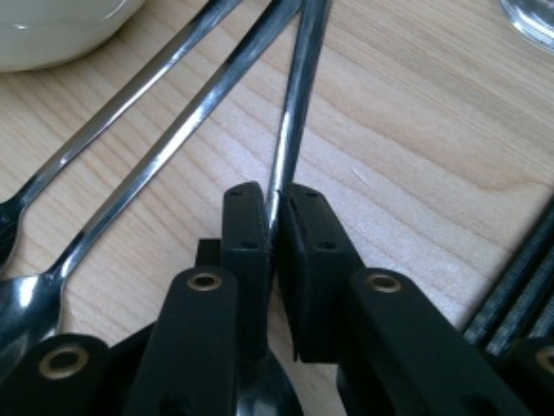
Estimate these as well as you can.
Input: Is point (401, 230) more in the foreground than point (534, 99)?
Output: yes
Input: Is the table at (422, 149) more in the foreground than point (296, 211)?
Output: no
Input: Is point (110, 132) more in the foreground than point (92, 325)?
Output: no
